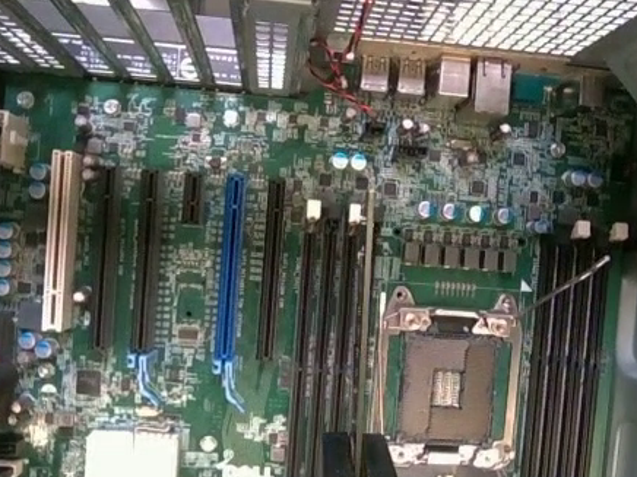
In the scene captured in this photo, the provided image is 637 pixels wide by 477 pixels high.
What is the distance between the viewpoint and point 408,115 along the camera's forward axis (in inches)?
11.82

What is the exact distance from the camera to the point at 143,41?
0.23 meters

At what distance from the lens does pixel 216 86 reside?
28.9 cm

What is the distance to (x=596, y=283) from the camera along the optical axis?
0.30 meters

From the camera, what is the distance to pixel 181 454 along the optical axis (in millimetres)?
285

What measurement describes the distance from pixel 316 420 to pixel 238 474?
0.05 metres

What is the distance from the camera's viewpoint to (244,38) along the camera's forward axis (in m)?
0.22

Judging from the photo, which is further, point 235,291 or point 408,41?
point 235,291

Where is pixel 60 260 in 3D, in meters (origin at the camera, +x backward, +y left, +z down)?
(-0.268, 0.121, 0.010)

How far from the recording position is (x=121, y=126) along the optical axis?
0.944 feet

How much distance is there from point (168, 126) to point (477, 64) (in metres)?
0.15

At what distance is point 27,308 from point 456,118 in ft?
0.77

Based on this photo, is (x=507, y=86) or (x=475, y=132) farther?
(x=475, y=132)

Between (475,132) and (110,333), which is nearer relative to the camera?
(110,333)

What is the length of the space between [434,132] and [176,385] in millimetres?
185

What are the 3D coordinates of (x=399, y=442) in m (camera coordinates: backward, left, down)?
(-0.292, -0.042, 0.106)

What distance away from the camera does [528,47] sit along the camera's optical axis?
10.31 inches

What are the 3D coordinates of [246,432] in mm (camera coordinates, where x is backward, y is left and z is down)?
(-288, 37, 100)

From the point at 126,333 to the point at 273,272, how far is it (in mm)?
81

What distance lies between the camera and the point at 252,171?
0.960ft

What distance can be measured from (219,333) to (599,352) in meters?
0.20
